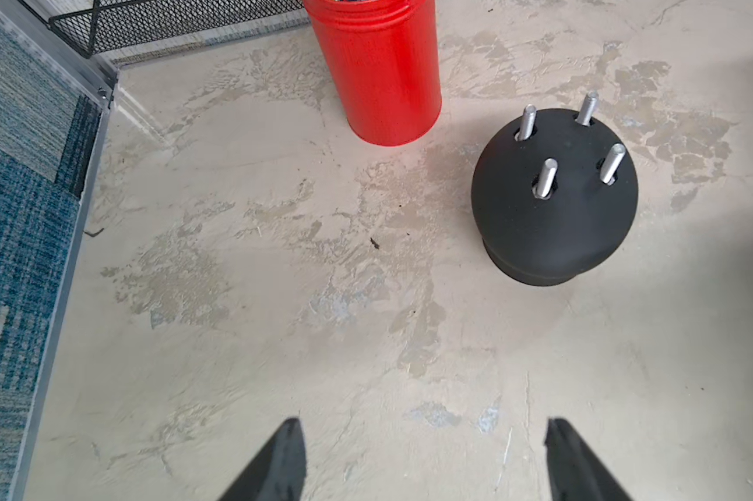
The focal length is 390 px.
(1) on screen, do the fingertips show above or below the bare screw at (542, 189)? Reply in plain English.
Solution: The fingertips appear below the bare screw at (542, 189) in the picture.
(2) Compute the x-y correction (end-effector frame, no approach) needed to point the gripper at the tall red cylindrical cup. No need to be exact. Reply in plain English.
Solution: I'd say 0.04 m to the left and 0.07 m up.
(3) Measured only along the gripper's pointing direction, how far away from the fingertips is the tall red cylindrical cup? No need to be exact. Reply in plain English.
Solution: 0.26 m from the fingertips.
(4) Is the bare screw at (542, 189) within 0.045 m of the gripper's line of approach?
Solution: no
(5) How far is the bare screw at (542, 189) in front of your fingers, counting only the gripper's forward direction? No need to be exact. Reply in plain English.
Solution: About 0.16 m along the axis.
